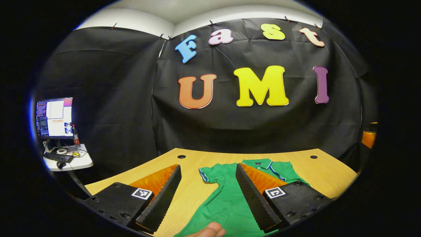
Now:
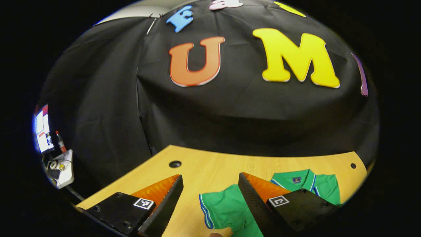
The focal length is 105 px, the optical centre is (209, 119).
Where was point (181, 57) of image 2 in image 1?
[187, 87]
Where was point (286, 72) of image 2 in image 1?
[250, 100]
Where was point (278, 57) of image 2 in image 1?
[246, 90]
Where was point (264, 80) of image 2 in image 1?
[237, 106]
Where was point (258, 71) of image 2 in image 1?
[233, 101]
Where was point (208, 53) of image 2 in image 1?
[205, 86]
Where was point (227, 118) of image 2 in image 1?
[214, 128]
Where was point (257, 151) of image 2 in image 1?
[234, 150]
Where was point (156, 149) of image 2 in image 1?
[161, 152]
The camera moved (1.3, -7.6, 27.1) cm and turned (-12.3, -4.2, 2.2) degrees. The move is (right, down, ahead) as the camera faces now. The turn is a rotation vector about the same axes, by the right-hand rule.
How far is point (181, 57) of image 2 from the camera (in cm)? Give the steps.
In image 1: (187, 87)
Lens distortion: too large to triangulate
Depth by eye: about 42.7 cm
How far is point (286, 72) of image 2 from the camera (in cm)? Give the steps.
In image 1: (250, 100)
Lens distortion: too large to triangulate
Depth by eye: about 27.4 cm
